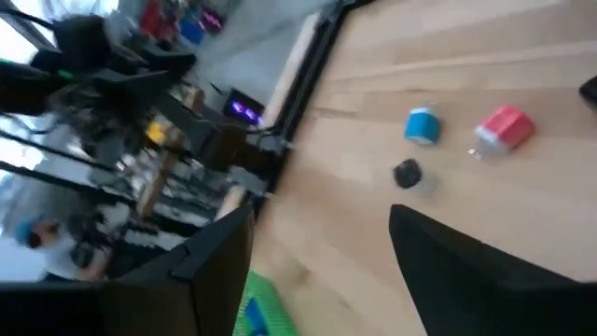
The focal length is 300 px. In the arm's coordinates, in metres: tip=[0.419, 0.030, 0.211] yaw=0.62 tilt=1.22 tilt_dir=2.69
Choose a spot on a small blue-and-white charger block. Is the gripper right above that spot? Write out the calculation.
Small blue-and-white charger block: at (422, 132)
Going straight down, the gripper lands at: (553, 300)
Error right in the image ≈ -0.045 m
Error up in the image ≈ 0.181 m
Image right, in the arm's axes = (cos(yaw), sin(yaw)) = (cos(0.62), sin(0.62)) = (0.814, 0.581)
Image up, in the arm's axes = (-sin(yaw), cos(yaw)) = (-0.581, 0.814)
Move = error right × image right + error up × image up = -0.045 × (0.814, 0.581) + 0.181 × (-0.581, 0.814) = (-0.142, 0.121) m
Target = tip + move = (0.419, 0.030) + (-0.142, 0.121) = (0.277, 0.151) m
Length of the move = √((-0.142)² + 0.121²) = 0.187 m
Lined up (within 0.02 m)? 0.187 ≥ 0.02, so no
